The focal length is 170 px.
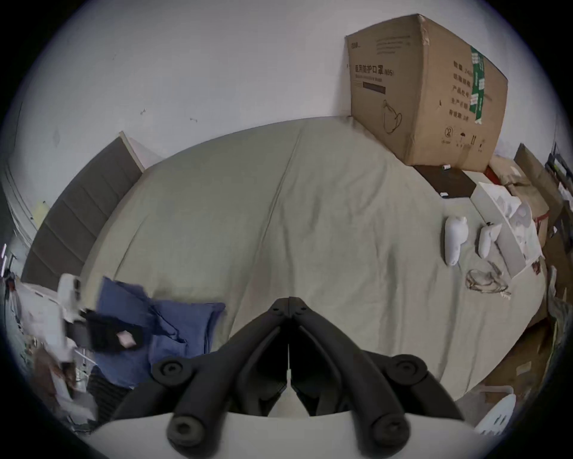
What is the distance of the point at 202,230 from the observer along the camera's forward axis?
14.98 inches

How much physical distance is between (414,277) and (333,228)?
17.9cm

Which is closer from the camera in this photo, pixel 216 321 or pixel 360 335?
pixel 360 335

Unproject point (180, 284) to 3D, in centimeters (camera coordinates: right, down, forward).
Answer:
(-21.8, 11.2, 29.4)

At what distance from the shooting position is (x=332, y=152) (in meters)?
0.512

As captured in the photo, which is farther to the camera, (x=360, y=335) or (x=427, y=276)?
(x=427, y=276)

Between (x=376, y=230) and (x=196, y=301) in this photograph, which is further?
(x=376, y=230)

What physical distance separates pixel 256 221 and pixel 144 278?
32.7cm

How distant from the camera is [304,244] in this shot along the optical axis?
30.9 cm

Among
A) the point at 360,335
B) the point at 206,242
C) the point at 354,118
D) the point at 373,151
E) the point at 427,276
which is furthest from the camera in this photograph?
the point at 354,118

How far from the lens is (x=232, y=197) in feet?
1.451

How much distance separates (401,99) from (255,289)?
0.653 meters

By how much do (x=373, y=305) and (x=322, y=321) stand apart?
0.193m

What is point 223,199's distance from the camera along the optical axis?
0.444 meters

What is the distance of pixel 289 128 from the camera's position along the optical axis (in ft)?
2.436

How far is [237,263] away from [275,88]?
2.986 feet

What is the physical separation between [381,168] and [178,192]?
0.692 m

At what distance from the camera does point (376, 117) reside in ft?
1.783

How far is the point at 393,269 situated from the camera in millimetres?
247

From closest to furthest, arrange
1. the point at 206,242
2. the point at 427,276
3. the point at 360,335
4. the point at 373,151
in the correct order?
1. the point at 360,335
2. the point at 427,276
3. the point at 206,242
4. the point at 373,151

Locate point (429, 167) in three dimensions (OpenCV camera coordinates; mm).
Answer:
(477, -207, 409)

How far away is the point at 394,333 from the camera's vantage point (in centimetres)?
18.5

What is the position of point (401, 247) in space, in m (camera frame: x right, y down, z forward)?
(0.215, 0.033, 0.269)
